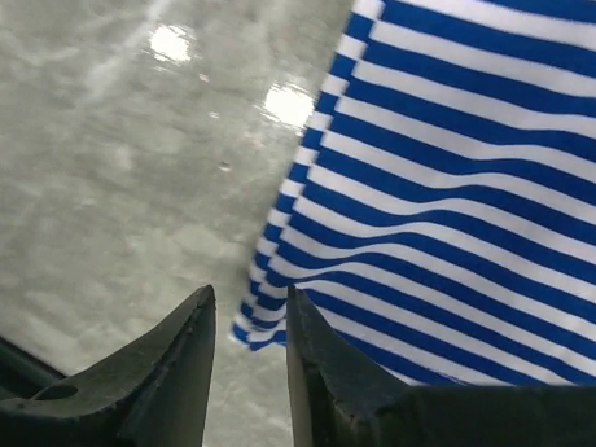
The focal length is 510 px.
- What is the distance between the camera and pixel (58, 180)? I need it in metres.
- Approximately 0.169 metres.
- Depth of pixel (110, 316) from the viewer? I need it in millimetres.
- The depth is 187 millimetres.
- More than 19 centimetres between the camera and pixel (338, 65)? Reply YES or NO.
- NO
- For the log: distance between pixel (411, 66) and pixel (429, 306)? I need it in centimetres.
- My estimate is 7.0 centimetres.
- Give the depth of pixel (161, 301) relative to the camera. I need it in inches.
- Close to 7.0 inches.
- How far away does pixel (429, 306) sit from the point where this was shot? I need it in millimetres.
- Somewhere near 155 millimetres.
